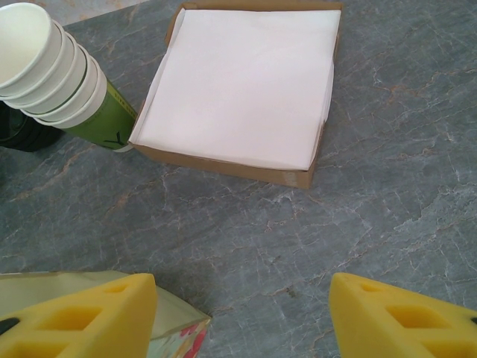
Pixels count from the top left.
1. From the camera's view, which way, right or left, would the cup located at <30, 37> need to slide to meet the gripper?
Right
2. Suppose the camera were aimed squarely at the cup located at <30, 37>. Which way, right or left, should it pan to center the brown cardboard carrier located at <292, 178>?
Right
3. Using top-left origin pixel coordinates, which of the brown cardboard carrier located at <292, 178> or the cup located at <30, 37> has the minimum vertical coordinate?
The cup
